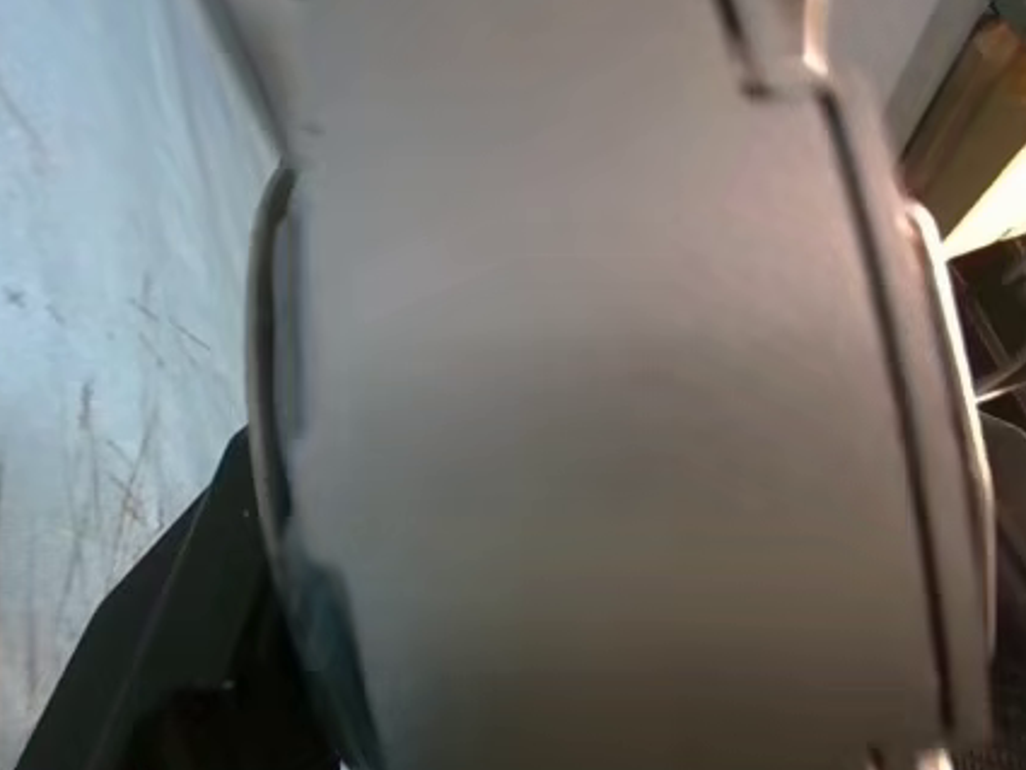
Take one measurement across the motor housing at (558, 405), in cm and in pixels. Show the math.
Physical size ≈ 4.8 cm
Edge pixels: (257, 466), (958, 326)
Size in the image = √((958 − 257)² + (466 − 326)²) = 715 px
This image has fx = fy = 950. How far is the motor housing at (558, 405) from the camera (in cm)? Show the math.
Depth = focal length × physical size / size in the image = 950 × 4.8 / 715 = 6.4 cm
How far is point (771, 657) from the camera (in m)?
0.059
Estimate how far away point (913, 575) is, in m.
0.060
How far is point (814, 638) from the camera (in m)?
0.059
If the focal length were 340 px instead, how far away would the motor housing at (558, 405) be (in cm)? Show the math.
Depth = focal length × physical size / size in the image = 340 × 4.8 / 715 = 2.3 cm
